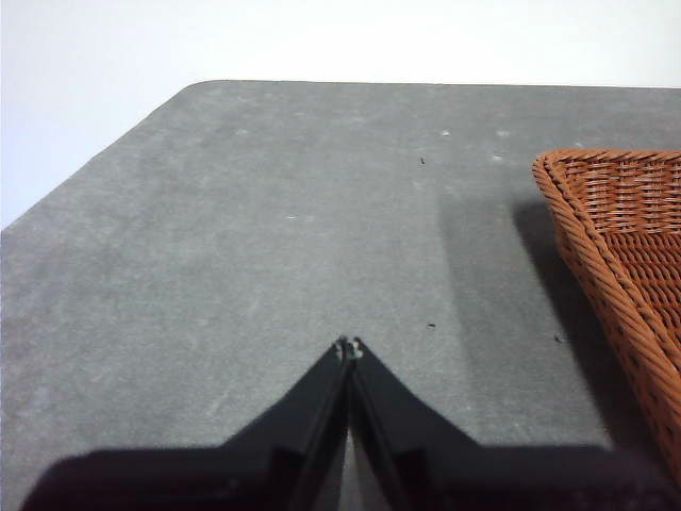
Figure out whether the spot at [618, 31] or the spot at [342, 369] is nearer the camera. Format: JSON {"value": "spot at [342, 369]"}
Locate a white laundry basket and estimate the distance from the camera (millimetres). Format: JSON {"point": null, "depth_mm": null}
Quick one: depth of the spot at [177, 419]? I need it in millimetres. Format: JSON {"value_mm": 243}
